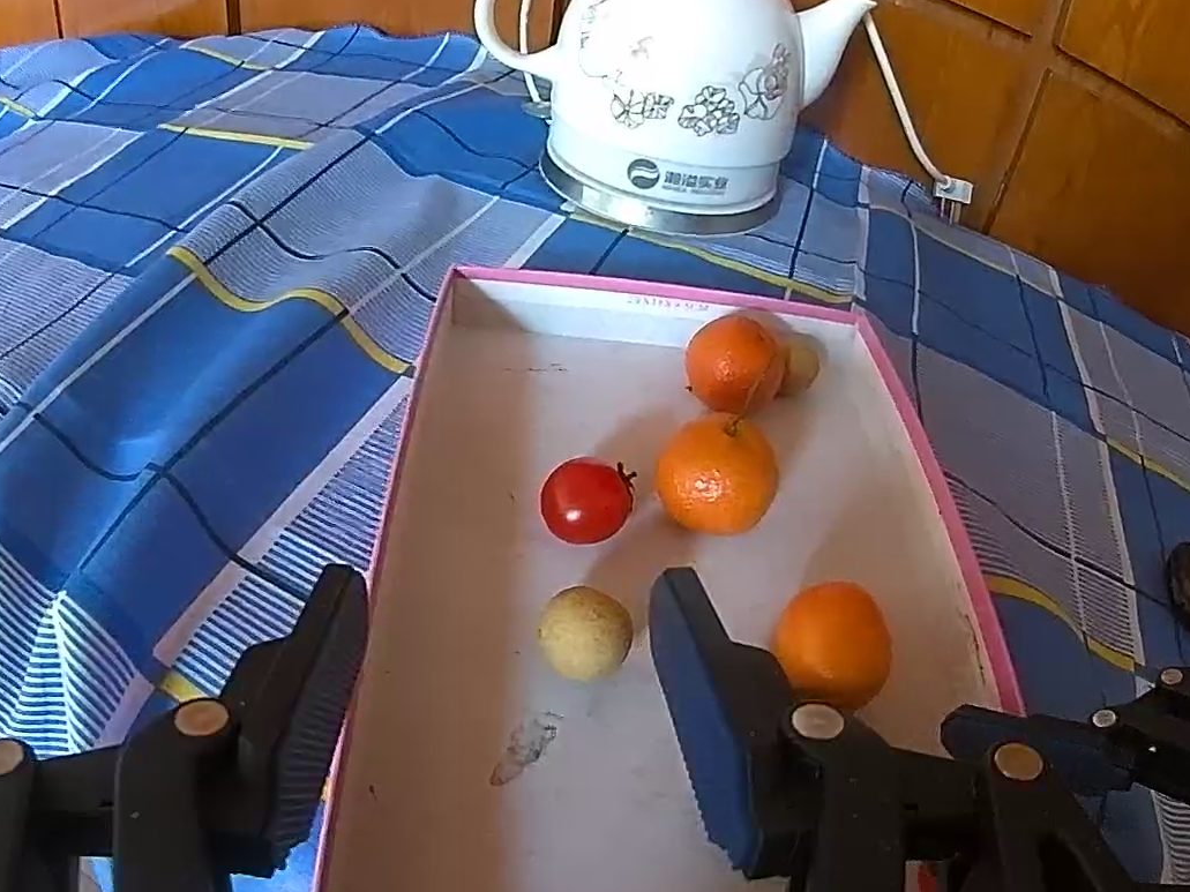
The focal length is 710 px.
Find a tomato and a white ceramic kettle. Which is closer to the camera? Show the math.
Tomato: pixel (584, 500), depth ≈ 21.5 cm
White ceramic kettle: pixel (681, 68), depth ≈ 32.8 cm
Comparison: 21.5 < 32.8
Answer: tomato
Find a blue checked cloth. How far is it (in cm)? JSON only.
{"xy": [79, 344], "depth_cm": 25.9}
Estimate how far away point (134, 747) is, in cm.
6.7
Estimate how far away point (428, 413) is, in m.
0.246
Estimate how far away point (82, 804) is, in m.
0.061
